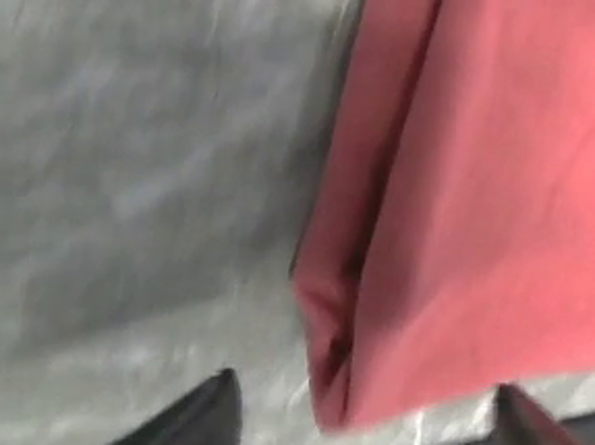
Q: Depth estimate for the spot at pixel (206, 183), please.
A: 15.8 centimetres, roughly.
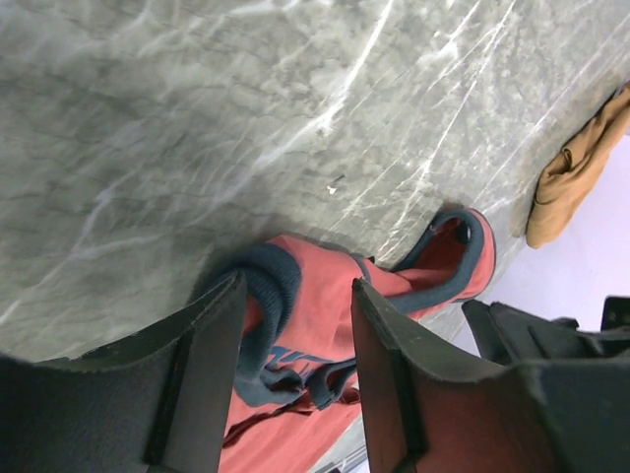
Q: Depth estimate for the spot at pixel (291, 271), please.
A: 17.6 centimetres, roughly.
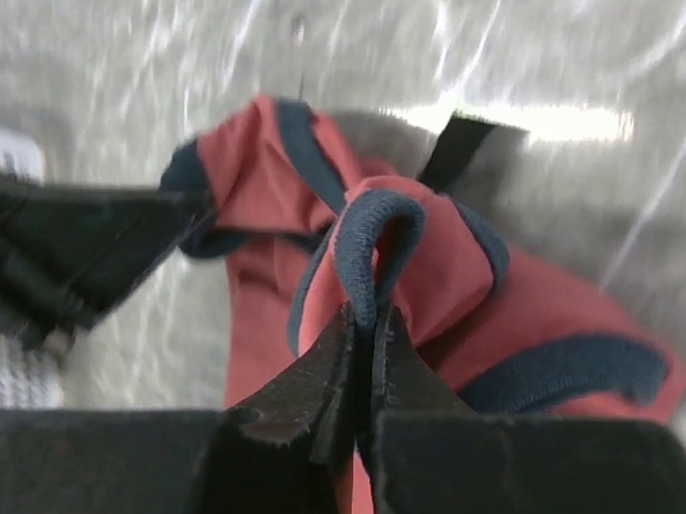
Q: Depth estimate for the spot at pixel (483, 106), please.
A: 24.1 centimetres, roughly.
